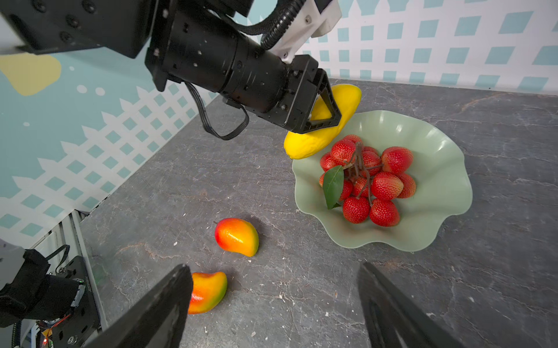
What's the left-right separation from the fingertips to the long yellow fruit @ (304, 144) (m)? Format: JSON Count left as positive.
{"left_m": -0.038}
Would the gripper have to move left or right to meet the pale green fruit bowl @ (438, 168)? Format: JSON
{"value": "right"}
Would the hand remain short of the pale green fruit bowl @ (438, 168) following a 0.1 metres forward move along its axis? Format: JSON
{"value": true}
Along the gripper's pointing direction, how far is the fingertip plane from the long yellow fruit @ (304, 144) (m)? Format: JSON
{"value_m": 0.189}
